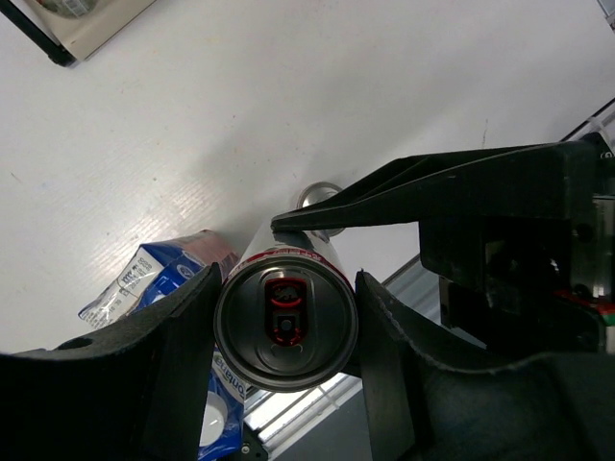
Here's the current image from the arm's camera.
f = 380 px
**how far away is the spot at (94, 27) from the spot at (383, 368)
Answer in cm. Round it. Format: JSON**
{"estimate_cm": 49}

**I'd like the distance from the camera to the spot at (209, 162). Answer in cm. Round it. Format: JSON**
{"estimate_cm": 46}

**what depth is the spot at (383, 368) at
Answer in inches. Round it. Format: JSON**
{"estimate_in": 4}

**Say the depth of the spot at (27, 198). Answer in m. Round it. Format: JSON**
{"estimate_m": 0.45}

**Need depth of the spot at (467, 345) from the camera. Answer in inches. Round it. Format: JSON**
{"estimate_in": 3}

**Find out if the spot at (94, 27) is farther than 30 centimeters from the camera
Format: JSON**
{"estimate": true}

